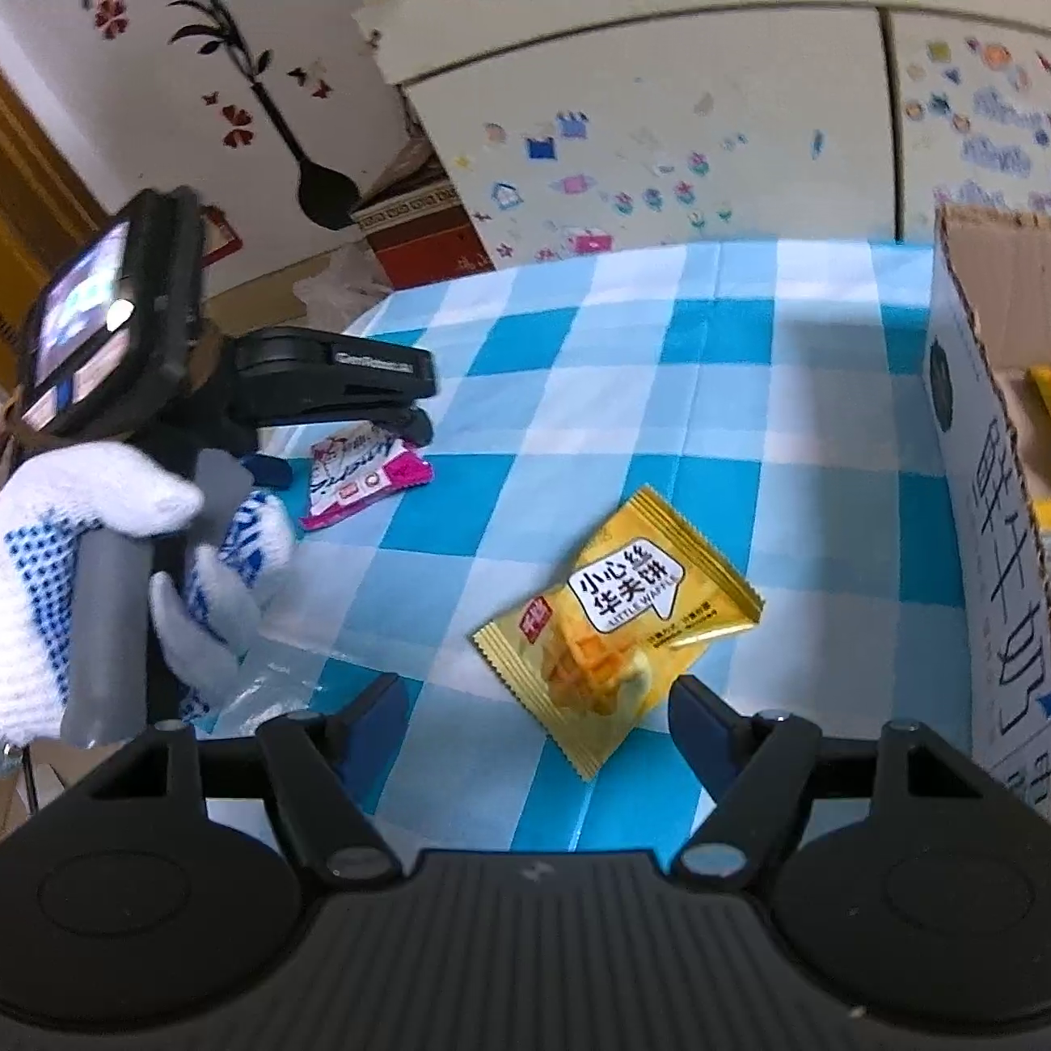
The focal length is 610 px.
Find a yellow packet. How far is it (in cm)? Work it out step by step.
Position in the image: (590, 655)
Endpoints: (528, 709), (713, 548)
Size in the image = sqrt((713 - 528)^2 + (709 - 548)^2) = 245 px
Actual size: about 8.3 cm
Depth = focal length * actual size / size in the image = 610 * 8.3 / 245 = 20.7 cm
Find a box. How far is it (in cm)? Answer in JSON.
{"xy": [1021, 286], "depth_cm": 16.2}
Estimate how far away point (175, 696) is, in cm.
14.8
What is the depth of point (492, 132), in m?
0.29
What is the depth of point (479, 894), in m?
0.05
